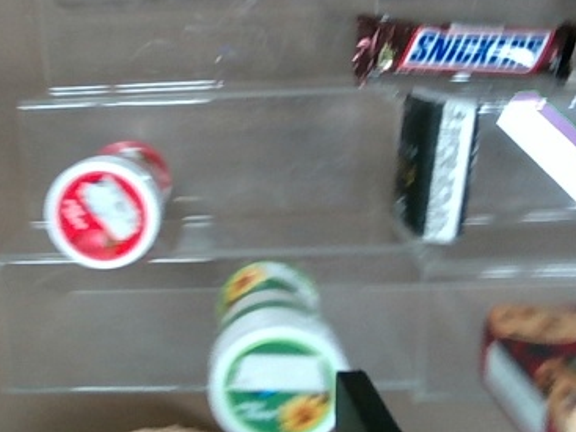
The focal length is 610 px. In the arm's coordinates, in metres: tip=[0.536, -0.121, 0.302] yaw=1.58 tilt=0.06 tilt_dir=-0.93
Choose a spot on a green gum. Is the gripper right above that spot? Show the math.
Green gum: at (277, 376)
Spot straight below the gripper: (206, 173)
Gap right in the image ≈ 0.036 m
Gap up in the image ≈ -0.040 m
Image right, in the arm's axes = (cos(yaw), sin(yaw)) = (cos(1.58), sin(1.58)) = (-0.009, 1.000)
Image up, in the arm's axes = (-sin(yaw), cos(yaw)) = (-1.000, -0.009)
Move = gap right * image right + gap up * image up = 0.036 * (-0.009, 1.000) + (-0.040) * (-1.000, -0.009) = (0.040, 0.036) m
Target = tip + move = (0.536, -0.121) + (0.040, 0.036) = (0.576, -0.085) m
Length of the move = sqrt(0.040^2 + 0.036^2) = 0.054 m
Lined up (within 0.02 m)? 0.054 >= 0.02, so no
